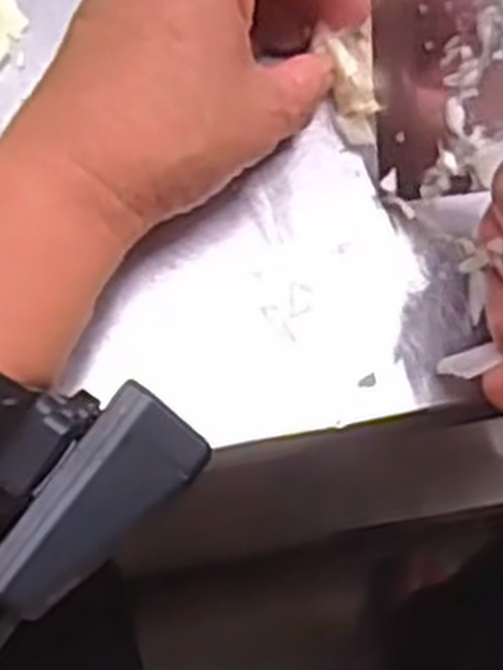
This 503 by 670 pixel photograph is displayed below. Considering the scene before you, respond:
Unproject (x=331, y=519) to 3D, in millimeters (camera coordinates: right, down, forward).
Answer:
(66, 157, 951)

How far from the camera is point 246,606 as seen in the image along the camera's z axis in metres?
1.061

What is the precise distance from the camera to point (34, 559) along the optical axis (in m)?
0.291

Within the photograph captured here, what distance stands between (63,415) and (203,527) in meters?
0.662

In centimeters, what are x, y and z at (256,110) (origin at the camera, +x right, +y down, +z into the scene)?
(0.1, -6.7, 33.6)

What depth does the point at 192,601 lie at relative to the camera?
104.2 cm

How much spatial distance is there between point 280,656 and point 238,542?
175 millimetres

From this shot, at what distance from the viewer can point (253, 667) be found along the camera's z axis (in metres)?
1.062

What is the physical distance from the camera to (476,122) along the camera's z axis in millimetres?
354

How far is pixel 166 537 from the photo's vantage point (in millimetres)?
934

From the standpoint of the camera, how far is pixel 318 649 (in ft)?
3.543

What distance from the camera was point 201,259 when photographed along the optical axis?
1.204ft

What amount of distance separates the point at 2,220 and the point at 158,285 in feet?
0.251

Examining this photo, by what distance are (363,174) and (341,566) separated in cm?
74.9

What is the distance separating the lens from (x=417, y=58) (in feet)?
1.208

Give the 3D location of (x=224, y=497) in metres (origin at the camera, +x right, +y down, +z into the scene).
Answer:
(-0.024, 0.138, 0.946)
